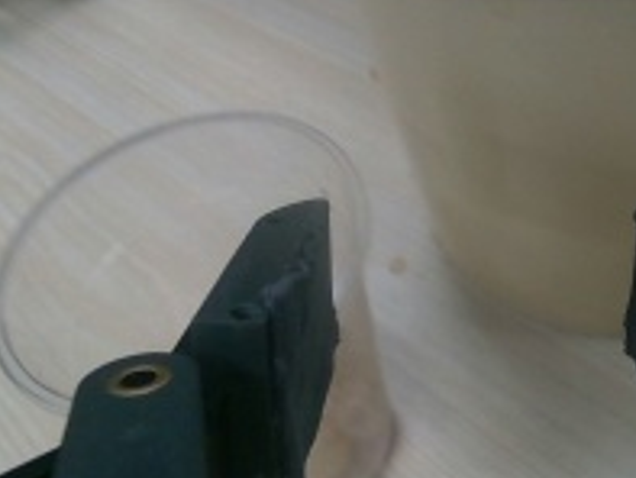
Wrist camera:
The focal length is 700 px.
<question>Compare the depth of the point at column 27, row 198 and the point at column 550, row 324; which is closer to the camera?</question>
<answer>The point at column 550, row 324</answer>
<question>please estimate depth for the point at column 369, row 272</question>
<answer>23.4 cm</answer>
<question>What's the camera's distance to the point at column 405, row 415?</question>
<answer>20.4 cm</answer>
